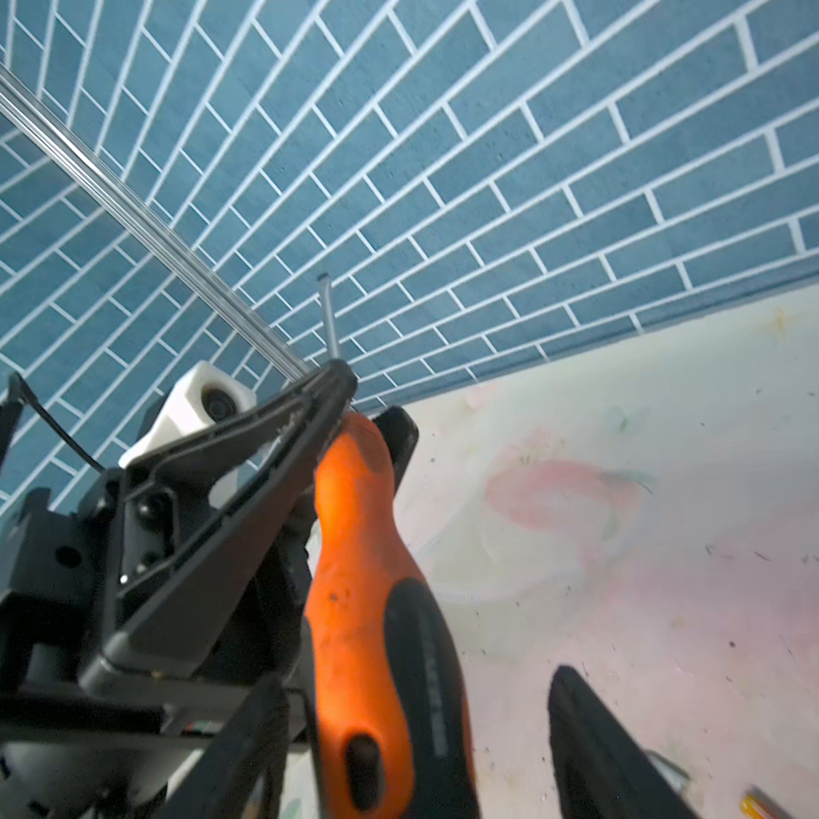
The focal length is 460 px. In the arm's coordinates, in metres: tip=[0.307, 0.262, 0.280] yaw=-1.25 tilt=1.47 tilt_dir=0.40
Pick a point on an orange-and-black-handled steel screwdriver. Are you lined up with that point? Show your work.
Orange-and-black-handled steel screwdriver: pixel (360, 568)
Going straight down, the gripper lands at: (405, 694)
Gap right in the image ≈ 0.005 m (measured in the arm's xy plane; from this camera angle, the point appears left of the landing spot)
Gap up in the image ≈ 0.014 m
Image right, in the arm's axes = (cos(yaw), sin(yaw)) = (cos(-1.25), sin(-1.25)) = (0.315, -0.949)
Image up, in the arm's axes = (-sin(yaw), cos(yaw)) = (0.949, 0.315)
Move = gap right × image right + gap up × image up = 0.005 × (0.315, -0.949) + 0.014 × (0.949, 0.315) = (0.015, 0.000) m
Target = tip + move = (0.307, 0.262) + (0.015, 0.000) = (0.322, 0.262) m
Length of the move = √(0.015² + 0.000²) = 0.015 m
Lined up (within 0.02 m)? 0.015 < 0.02, so yes
